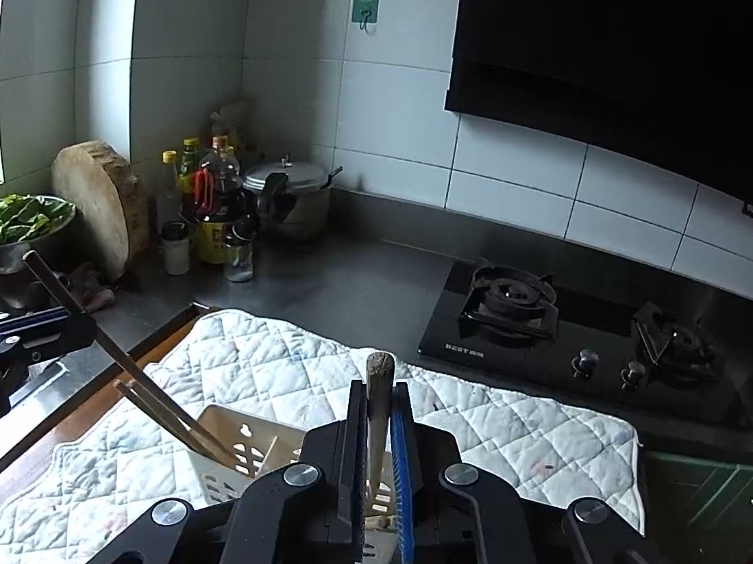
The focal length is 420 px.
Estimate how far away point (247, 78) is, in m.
1.11
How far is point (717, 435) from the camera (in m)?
0.56
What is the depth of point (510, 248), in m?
1.06
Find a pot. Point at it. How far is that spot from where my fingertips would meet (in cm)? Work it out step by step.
Where the fingertips would meet: pixel (375, 405), depth ≈ 12.9 cm
Pot: pixel (292, 191), depth ≈ 95.7 cm
Ahead = object depth - fingertip depth = 95.7 - 12.9 = 82.8 cm
Right of the fingertips ≈ -18.7 cm
Down from the fingertips ≈ -26.2 cm
Straight-line distance = sqrt(ahead^2 + right^2 + down^2) = sqrt(82.8^2 + (-18.7)^2 + (-26.2)^2) = 88.8 cm
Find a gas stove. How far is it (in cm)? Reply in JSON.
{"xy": [501, 321], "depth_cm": 81.9}
